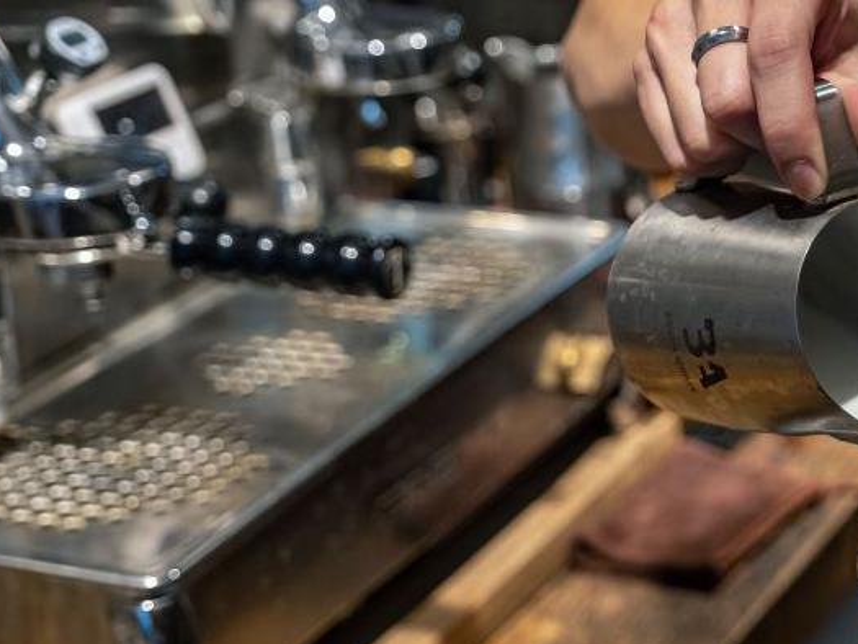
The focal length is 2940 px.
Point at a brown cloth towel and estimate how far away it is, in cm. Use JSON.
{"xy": [693, 517], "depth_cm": 125.2}
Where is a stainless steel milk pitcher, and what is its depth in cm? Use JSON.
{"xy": [782, 296], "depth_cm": 85.7}
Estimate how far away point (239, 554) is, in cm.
103.9
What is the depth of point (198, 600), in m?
1.015
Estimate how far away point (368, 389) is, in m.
1.159
